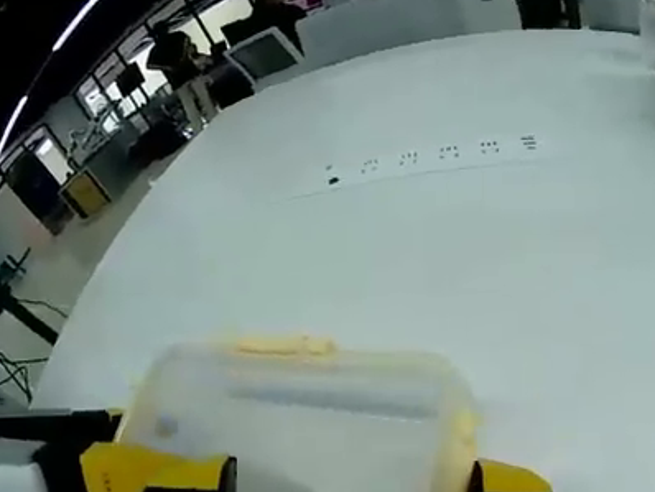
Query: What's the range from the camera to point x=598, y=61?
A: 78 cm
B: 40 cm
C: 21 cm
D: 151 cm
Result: B
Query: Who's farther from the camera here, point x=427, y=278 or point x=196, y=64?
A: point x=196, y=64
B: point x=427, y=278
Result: A
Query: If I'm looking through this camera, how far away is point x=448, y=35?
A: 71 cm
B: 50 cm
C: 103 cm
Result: A
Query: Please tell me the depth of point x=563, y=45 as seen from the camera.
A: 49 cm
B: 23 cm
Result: A
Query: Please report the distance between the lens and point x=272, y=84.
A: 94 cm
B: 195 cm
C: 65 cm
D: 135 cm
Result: B
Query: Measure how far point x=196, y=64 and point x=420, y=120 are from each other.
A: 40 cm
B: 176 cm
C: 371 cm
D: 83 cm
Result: C
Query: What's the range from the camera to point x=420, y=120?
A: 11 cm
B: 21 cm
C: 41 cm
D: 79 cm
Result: C
